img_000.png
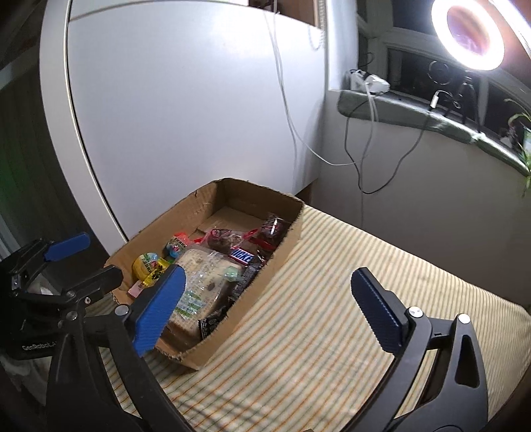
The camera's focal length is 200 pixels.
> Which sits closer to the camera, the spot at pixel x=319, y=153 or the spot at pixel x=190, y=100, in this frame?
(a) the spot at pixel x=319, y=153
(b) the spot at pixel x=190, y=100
(b) the spot at pixel x=190, y=100
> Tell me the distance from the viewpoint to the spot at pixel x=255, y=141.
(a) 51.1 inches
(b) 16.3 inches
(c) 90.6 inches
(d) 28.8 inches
(b) 16.3 inches
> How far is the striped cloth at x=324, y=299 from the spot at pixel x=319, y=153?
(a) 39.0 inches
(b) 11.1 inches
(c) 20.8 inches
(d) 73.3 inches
(c) 20.8 inches
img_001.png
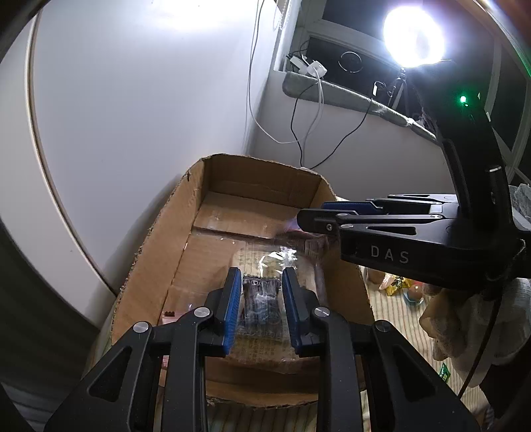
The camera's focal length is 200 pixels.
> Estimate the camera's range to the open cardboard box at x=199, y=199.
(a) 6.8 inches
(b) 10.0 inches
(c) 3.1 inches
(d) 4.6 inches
(b) 10.0 inches
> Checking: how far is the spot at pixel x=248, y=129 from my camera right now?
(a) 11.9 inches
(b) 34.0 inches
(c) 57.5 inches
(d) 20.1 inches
(d) 20.1 inches
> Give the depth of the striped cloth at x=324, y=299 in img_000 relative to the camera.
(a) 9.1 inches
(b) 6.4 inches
(a) 9.1 inches
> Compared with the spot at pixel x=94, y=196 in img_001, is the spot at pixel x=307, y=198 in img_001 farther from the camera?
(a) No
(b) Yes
(b) Yes
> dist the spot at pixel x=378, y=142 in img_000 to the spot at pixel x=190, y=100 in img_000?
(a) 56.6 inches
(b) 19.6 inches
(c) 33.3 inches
(b) 19.6 inches
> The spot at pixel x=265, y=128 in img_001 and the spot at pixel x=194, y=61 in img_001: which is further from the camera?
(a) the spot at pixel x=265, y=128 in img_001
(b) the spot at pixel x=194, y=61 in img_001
(a) the spot at pixel x=265, y=128 in img_001
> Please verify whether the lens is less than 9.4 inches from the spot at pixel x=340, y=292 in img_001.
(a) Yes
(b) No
(a) Yes
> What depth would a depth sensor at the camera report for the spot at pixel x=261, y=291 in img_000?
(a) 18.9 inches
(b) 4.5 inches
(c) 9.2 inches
(c) 9.2 inches
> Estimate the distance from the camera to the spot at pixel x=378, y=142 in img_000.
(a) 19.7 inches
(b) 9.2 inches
(a) 19.7 inches
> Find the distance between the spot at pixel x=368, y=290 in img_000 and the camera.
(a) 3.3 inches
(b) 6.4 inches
(a) 3.3 inches
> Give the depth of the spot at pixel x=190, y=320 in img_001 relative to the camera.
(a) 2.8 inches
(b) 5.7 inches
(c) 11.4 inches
(a) 2.8 inches
